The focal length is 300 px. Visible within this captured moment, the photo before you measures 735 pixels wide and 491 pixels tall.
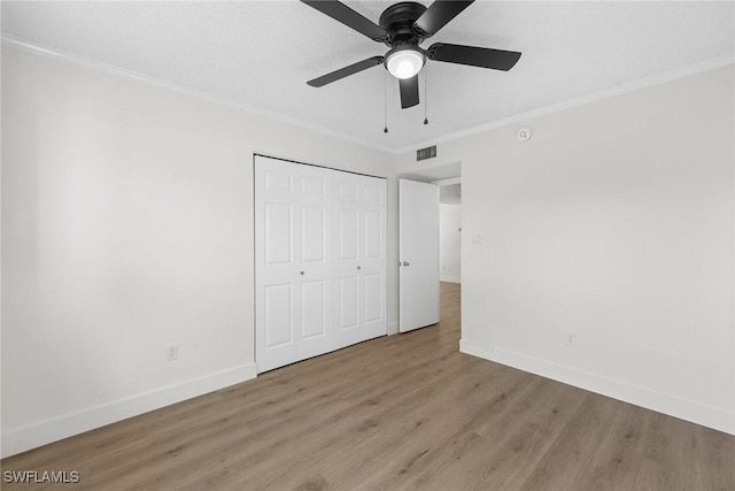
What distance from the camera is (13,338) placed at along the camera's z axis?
1.84m

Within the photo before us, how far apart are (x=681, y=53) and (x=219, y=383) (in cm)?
416

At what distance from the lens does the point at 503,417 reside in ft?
7.10

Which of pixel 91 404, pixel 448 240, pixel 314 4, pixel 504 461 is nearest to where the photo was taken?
pixel 314 4

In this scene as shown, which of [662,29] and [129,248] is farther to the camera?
[129,248]

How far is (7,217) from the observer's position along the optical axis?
1.82 meters

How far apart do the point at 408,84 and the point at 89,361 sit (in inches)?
109

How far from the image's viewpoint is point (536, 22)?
1.71 meters

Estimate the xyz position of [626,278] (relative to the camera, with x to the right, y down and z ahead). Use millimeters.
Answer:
(2053, 264, 2418)

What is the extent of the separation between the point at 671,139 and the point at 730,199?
1.79 feet

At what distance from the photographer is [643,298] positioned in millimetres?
2344

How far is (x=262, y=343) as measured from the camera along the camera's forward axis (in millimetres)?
2891

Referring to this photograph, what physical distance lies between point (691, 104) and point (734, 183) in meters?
0.62

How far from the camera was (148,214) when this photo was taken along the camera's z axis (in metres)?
2.30

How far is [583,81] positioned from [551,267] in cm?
153

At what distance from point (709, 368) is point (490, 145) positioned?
244 cm

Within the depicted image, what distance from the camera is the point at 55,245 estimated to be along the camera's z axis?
6.42ft

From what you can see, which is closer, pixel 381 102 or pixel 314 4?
pixel 314 4

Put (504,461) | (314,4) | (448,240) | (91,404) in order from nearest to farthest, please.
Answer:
1. (314,4)
2. (504,461)
3. (91,404)
4. (448,240)

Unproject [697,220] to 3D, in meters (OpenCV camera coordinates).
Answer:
(2.31, -0.18, 2.13)

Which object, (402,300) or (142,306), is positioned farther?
(402,300)

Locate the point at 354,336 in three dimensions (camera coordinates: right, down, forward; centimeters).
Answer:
(-16, 108, 363)

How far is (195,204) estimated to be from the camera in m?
2.51
